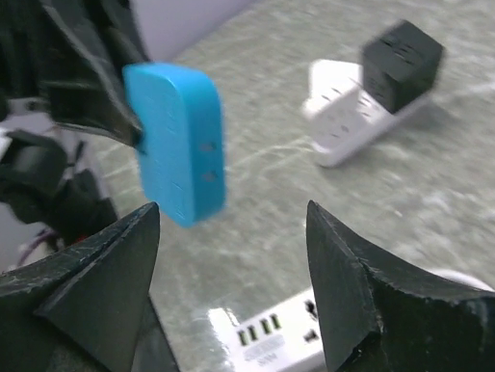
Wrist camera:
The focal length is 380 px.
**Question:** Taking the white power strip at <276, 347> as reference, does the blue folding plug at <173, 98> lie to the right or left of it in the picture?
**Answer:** left

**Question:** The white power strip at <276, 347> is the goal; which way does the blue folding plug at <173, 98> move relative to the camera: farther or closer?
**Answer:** farther

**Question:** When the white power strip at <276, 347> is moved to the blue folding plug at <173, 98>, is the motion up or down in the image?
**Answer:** up

